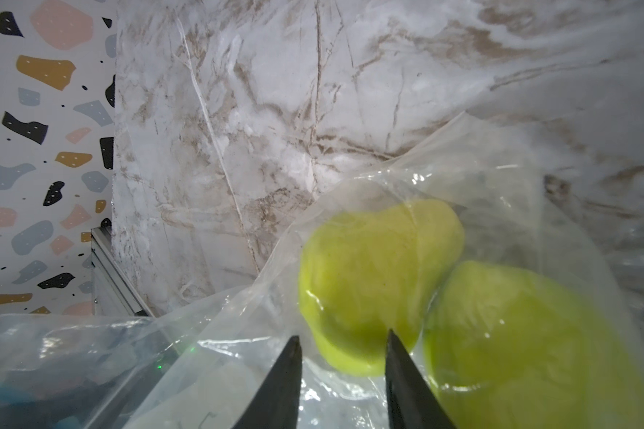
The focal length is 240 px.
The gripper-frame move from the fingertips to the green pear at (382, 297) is 1.4 centimetres to the right, 1.7 centimetres up and 0.7 centimetres forward.
